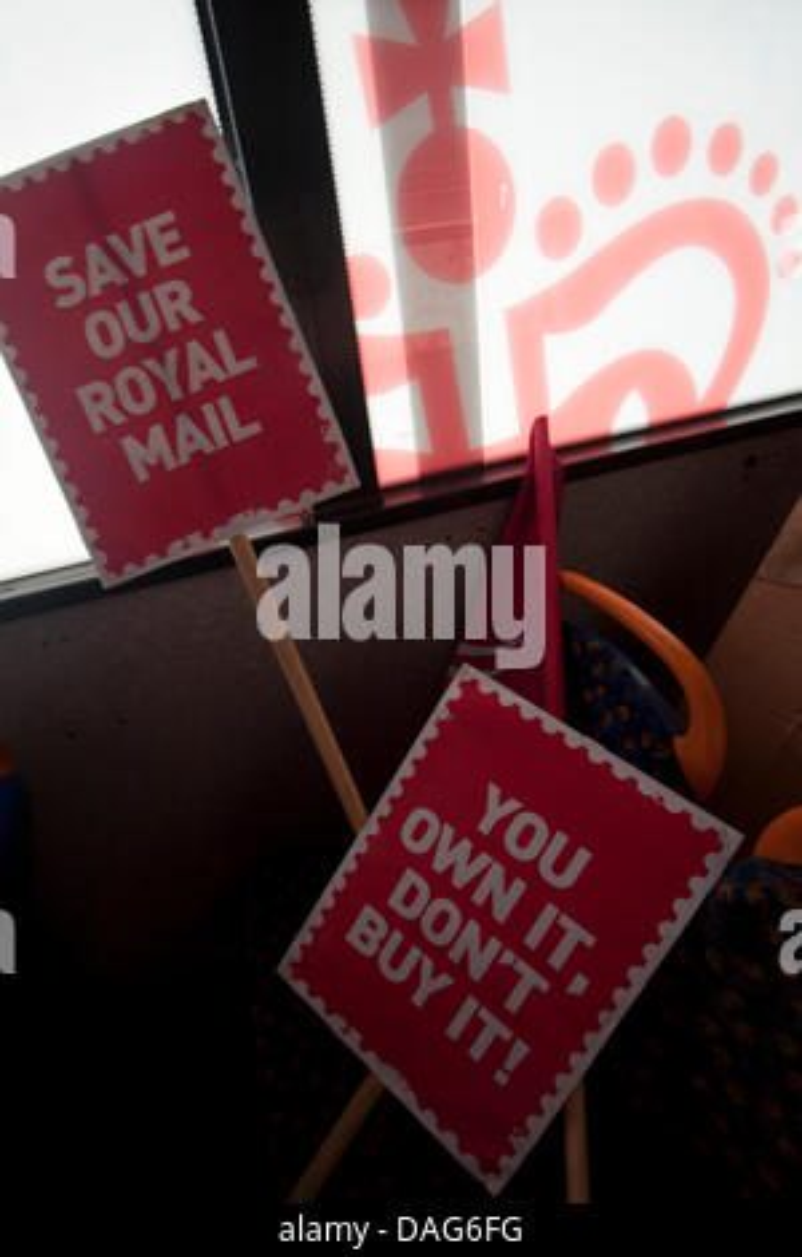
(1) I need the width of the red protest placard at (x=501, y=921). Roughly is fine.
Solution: around 0.4 meters
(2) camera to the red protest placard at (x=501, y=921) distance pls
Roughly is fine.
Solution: around 1.1 meters
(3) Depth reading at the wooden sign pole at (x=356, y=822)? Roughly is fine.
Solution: around 1.3 meters
